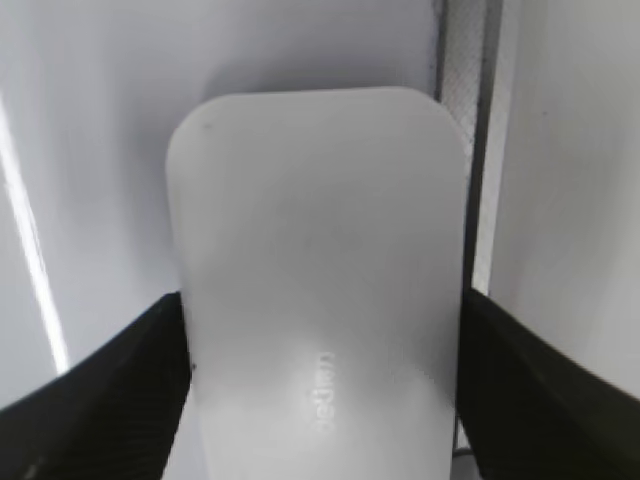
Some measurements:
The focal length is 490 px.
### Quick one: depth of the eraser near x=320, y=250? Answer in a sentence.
The range from the camera to the eraser near x=320, y=250 is 10.3 cm.

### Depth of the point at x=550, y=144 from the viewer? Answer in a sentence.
The distance between the lens and the point at x=550, y=144 is 14.1 cm.

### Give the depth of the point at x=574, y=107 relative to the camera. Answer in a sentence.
The distance from the camera to the point at x=574, y=107 is 13.7 cm.

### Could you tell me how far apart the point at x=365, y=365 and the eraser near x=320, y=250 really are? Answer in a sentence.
From the point at x=365, y=365 to the eraser near x=320, y=250 it is 2.8 cm.

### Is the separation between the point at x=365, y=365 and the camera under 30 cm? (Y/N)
Y

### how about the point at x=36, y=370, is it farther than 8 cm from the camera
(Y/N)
Y

